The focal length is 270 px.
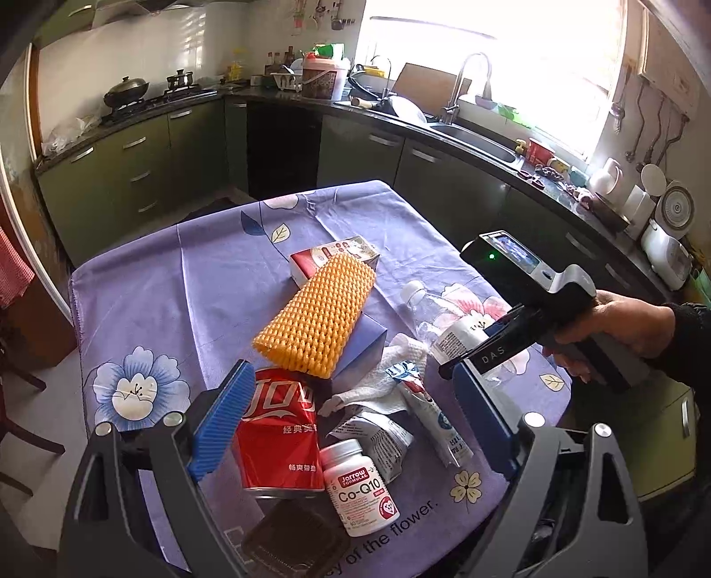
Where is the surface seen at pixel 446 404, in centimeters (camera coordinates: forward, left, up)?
(27.2, -10.3, -12.5)

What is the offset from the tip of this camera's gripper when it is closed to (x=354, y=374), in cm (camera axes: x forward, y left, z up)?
(11.3, -0.2, -4.1)

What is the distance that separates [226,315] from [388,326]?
0.201m

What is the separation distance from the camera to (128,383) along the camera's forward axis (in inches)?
8.62

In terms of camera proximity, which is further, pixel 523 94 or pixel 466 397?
pixel 523 94

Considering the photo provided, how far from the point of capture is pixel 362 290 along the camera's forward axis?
0.264 meters

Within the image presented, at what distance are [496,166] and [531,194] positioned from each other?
14.0 centimetres

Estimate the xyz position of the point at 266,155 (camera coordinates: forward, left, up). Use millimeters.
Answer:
(1339, 484, 758)

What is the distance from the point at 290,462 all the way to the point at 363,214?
431mm

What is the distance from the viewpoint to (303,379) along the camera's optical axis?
221mm

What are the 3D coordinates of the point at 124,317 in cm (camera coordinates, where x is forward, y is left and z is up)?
(27.2, 30.9, -3.5)

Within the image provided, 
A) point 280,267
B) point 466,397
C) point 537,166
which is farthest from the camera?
point 537,166

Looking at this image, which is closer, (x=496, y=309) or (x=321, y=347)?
(x=321, y=347)

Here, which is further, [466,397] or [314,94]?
[314,94]

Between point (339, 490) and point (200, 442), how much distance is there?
0.155 metres

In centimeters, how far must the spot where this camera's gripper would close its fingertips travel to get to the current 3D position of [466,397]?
5.7

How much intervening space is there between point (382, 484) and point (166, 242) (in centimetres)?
43.5

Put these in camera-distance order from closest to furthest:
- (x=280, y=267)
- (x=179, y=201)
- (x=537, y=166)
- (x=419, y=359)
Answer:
(x=419, y=359), (x=280, y=267), (x=537, y=166), (x=179, y=201)

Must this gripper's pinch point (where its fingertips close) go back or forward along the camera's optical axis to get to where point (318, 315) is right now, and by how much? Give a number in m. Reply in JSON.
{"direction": "forward", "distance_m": 0.089}

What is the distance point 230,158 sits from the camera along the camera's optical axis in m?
1.569

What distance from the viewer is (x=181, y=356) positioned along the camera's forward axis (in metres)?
0.261

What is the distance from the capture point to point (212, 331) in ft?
0.953

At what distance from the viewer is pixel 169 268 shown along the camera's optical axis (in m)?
0.341

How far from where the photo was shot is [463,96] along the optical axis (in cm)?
104.3

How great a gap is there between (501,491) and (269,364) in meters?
0.296

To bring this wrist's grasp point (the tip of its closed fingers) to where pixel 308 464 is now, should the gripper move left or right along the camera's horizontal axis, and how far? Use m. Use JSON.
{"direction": "left", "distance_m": 0.032}

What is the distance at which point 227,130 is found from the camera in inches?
55.86
